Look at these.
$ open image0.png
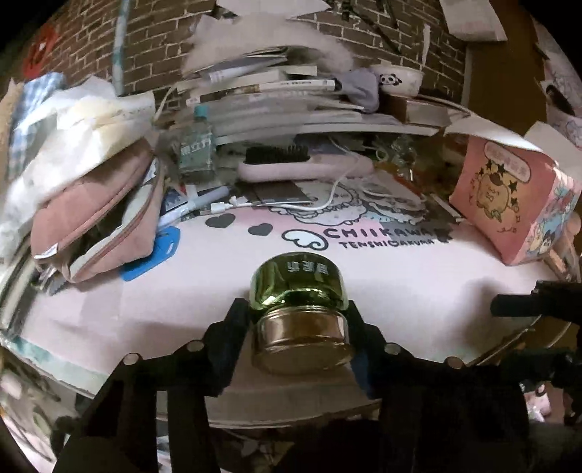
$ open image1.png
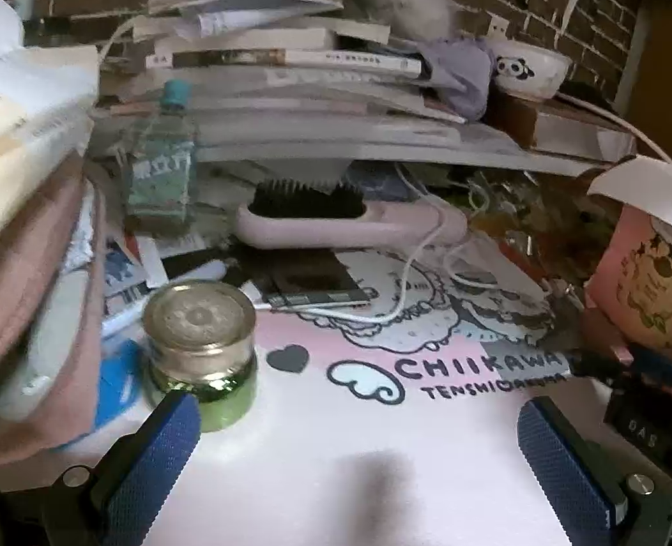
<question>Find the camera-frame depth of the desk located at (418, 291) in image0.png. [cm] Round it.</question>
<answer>around 15cm</answer>
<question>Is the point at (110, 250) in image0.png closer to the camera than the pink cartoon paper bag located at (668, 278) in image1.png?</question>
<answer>yes</answer>
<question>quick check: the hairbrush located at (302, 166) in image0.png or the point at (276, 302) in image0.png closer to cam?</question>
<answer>the point at (276, 302) in image0.png</answer>
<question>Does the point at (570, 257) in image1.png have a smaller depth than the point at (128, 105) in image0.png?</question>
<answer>no</answer>
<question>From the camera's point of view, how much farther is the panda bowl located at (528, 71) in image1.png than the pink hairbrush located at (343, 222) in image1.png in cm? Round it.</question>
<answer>around 6cm</answer>
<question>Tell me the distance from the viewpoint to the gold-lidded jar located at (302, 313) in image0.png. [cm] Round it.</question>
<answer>around 9cm</answer>
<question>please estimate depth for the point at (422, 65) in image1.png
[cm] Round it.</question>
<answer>around 33cm</answer>
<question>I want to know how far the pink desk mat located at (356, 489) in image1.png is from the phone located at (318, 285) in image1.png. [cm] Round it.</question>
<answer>around 13cm</answer>
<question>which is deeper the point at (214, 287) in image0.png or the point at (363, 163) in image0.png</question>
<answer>the point at (363, 163) in image0.png</answer>
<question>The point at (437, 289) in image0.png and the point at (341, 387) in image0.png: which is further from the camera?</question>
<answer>the point at (437, 289) in image0.png</answer>
